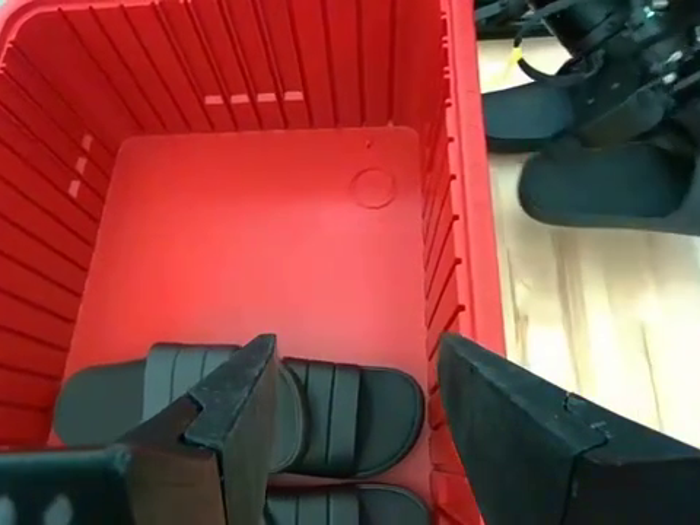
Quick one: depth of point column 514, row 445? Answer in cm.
It's about 7.5 cm away.
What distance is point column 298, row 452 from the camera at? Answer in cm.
It's about 36.5 cm away.
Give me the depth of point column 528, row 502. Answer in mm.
About 72 mm from the camera.
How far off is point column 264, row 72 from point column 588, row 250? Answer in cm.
It's about 39.7 cm.
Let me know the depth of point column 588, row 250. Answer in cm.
Its depth is about 51.9 cm.
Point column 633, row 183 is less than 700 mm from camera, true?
yes
